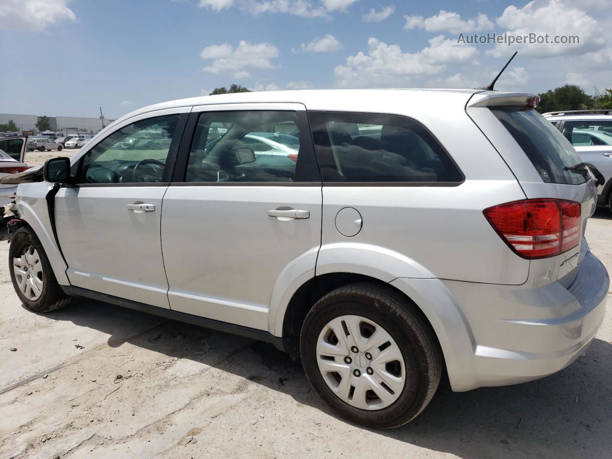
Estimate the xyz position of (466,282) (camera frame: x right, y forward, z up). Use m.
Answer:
(0.75, 2.34, -0.25)

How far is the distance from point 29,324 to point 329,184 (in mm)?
3197

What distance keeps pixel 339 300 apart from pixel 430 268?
1.75 ft

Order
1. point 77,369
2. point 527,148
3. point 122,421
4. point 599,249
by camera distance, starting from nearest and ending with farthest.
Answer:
1. point 527,148
2. point 122,421
3. point 77,369
4. point 599,249

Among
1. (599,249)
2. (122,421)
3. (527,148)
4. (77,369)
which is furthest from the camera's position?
(599,249)

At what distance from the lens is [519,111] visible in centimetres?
274

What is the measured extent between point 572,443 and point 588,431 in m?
0.18

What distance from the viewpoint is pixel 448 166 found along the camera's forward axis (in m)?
2.44

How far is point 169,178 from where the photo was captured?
339cm

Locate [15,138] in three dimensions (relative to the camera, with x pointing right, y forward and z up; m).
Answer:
(-5.04, 8.64, 1.57)

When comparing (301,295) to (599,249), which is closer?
(301,295)

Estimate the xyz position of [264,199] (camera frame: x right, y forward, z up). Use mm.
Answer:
(-245, 2914, 175)

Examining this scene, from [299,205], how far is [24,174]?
3520 mm

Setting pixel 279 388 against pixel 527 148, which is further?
pixel 279 388

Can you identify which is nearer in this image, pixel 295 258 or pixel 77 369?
pixel 295 258

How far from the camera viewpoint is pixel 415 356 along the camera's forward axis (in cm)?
248

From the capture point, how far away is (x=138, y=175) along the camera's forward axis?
3.73m

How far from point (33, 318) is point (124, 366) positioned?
1.50m

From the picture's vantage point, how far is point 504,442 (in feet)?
8.71

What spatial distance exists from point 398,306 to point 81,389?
2.17 metres

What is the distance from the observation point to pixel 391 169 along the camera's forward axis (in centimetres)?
260

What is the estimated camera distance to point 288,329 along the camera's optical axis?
2994 mm

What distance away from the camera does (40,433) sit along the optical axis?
2.79 meters
